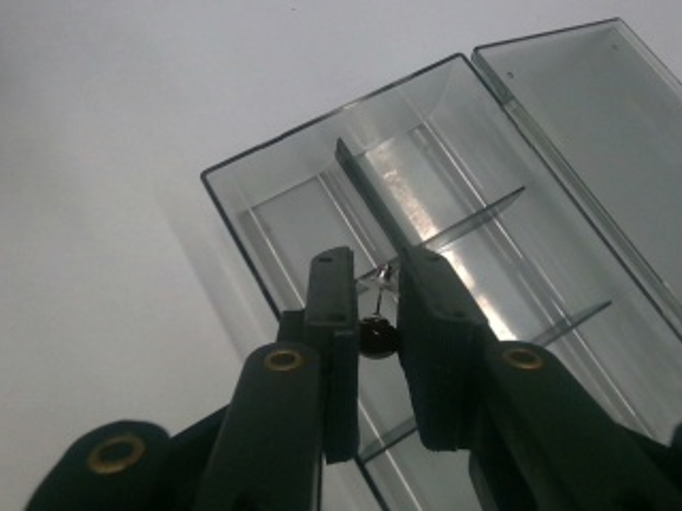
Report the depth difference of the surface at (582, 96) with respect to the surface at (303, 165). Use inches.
1.6 in
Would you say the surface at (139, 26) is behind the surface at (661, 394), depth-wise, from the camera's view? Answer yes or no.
yes
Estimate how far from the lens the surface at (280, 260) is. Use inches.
8.3 in
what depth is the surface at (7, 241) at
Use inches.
8.1 in
